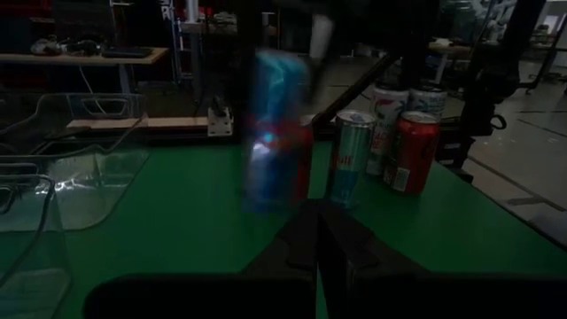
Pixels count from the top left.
Could you work out the distance between the red can located at (416, 137) and the blue can located at (272, 149)? [centimetres] Number only. 27.4
Looking at this picture, how long is the red can located at (416, 137)? [centimetres] Number only. 12.5
